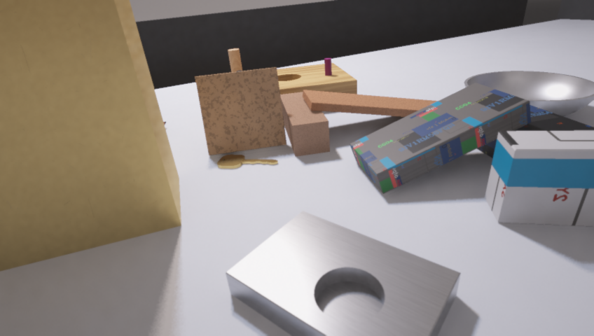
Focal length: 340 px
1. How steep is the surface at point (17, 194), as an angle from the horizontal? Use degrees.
~90 degrees
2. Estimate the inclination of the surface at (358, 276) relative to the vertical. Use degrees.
~0 degrees
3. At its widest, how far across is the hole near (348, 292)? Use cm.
~3.2 cm
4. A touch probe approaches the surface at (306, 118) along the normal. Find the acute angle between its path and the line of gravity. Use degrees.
~0 degrees
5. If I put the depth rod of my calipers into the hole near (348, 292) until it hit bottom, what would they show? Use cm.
~1.0 cm
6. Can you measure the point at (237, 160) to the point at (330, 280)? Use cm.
~17.5 cm
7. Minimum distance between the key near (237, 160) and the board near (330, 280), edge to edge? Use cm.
~10.0 cm
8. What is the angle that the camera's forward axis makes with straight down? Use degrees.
~62 degrees
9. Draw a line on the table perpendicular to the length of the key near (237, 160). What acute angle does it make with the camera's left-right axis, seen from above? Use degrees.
~77 degrees
